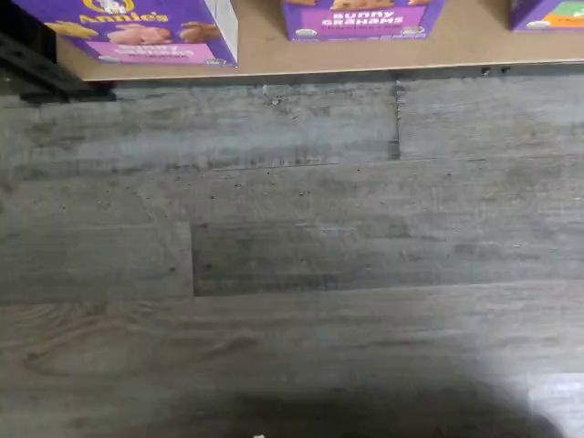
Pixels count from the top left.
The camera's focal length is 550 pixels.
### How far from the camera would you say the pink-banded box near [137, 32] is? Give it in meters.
Close to 0.450 meters.

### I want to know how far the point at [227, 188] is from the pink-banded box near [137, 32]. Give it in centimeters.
21.7 centimeters or so.

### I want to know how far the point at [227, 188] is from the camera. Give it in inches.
Depth: 24.7 inches.

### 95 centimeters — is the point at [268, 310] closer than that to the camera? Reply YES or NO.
YES

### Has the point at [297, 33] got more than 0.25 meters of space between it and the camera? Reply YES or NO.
YES

